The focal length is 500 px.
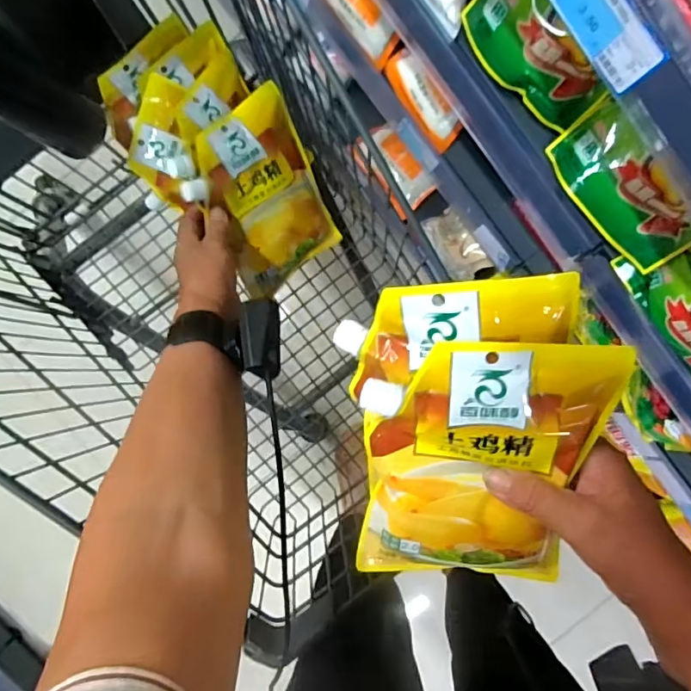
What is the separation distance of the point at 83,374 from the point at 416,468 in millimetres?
469

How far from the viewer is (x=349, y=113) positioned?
0.892 m

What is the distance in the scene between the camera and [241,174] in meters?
0.550

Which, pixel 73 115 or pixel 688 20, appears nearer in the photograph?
pixel 688 20

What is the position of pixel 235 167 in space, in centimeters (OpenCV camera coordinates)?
(-11.4, -18.9, 53.9)

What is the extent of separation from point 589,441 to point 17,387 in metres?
0.525

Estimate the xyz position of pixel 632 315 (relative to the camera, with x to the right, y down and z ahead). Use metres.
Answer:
(0.311, -0.032, 0.515)

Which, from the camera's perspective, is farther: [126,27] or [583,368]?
[126,27]

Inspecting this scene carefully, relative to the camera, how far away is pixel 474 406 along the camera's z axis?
0.289 metres

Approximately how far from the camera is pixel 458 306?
0.943 feet

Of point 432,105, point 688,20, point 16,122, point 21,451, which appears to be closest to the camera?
point 688,20

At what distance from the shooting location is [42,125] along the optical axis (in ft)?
1.722

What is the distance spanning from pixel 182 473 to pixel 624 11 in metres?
0.385

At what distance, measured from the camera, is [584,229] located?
49.5 cm

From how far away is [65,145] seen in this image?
21.61 inches

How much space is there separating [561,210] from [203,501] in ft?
1.446

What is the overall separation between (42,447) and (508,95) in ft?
1.814

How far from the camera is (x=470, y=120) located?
528 millimetres

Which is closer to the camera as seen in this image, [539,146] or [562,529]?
[562,529]

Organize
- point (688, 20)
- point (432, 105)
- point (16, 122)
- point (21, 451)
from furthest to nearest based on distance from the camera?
point (432, 105), point (16, 122), point (21, 451), point (688, 20)

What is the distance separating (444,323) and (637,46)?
0.195 m

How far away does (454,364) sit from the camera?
11.10 inches

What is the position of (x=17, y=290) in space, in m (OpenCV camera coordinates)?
(-0.406, -0.068, 0.653)
